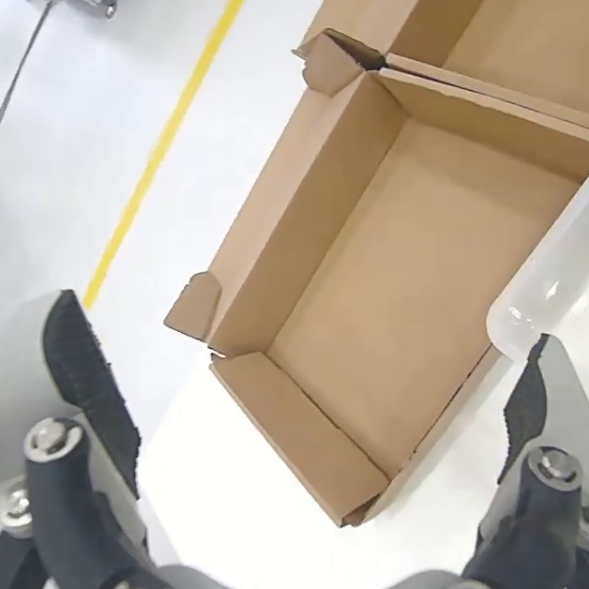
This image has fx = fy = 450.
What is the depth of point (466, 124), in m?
0.37
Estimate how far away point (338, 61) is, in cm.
42.8
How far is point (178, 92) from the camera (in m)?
1.98
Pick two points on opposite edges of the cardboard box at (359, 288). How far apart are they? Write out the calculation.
True size ≈ 32.3 cm
Edges: (267, 438), (480, 94)
Apparent size = √((480 - 267)² + (438 - 94)²) = 405 px
